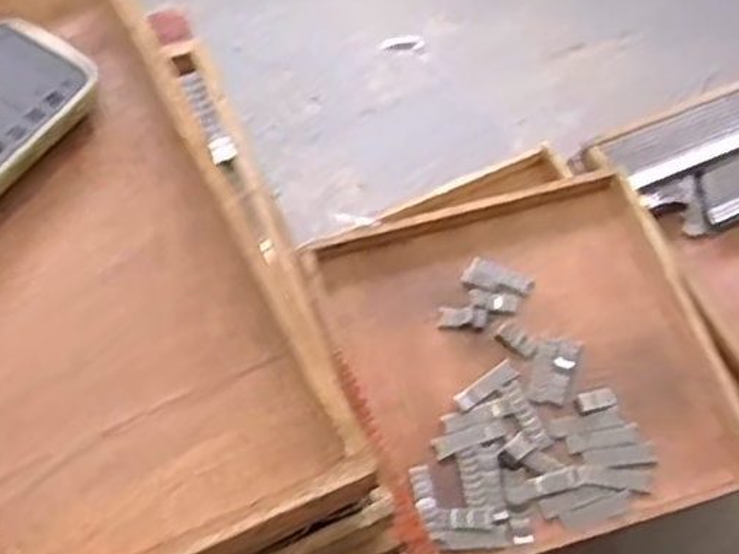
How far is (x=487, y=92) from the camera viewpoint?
137.0 cm

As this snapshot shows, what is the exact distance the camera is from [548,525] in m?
0.86

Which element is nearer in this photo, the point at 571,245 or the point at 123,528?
the point at 123,528

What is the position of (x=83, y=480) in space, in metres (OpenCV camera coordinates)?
(-0.137, 0.098, 0.403)

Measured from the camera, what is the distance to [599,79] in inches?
53.94

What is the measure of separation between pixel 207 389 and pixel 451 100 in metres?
1.02

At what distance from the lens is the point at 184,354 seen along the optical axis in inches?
17.34

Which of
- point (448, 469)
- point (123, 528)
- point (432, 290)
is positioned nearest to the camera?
point (123, 528)

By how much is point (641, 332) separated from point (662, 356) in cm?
3.5

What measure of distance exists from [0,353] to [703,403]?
0.77 metres

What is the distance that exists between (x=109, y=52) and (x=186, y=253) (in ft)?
0.46

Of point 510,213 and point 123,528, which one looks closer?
point 123,528

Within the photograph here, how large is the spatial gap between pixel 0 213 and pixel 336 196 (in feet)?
2.67

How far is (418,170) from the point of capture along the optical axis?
133.6 centimetres

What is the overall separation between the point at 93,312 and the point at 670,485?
68.3cm

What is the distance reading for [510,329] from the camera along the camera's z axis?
969 mm

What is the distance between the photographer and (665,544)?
102.4 centimetres

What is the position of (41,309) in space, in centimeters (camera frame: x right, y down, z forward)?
(-17.0, 1.8, 44.9)

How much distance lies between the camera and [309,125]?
133.8cm

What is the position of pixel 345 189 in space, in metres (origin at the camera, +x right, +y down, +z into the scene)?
(-0.034, -0.120, 1.274)

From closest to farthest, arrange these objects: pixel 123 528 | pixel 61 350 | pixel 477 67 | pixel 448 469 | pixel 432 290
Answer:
pixel 123 528, pixel 61 350, pixel 448 469, pixel 432 290, pixel 477 67

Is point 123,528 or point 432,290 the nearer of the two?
point 123,528

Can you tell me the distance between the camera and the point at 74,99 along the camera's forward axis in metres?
0.49
